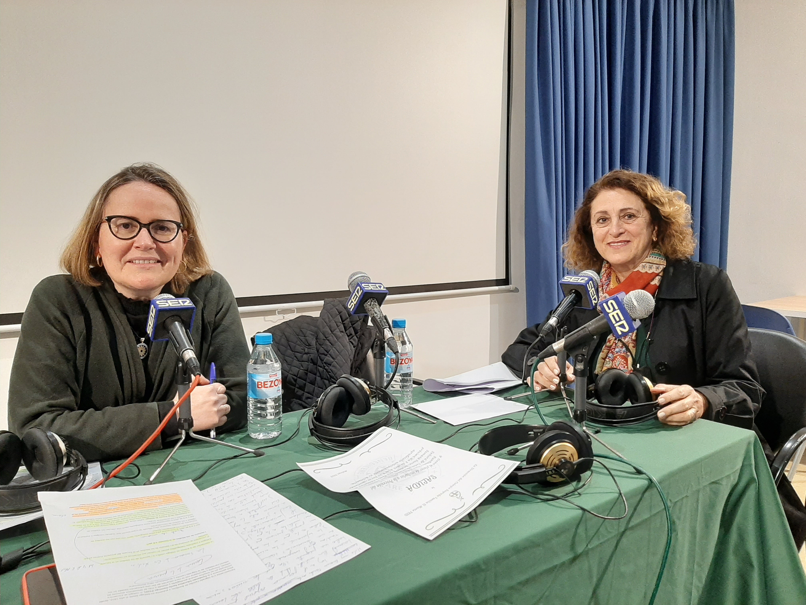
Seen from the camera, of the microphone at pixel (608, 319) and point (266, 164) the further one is point (266, 164).
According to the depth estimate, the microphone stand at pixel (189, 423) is 1.27 m from the camera.
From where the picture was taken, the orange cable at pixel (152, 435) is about 1.33 m away.
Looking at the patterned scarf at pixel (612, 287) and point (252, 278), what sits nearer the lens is the patterned scarf at pixel (612, 287).
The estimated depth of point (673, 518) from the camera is 1.22 m.
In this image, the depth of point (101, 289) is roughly 1.57 m.
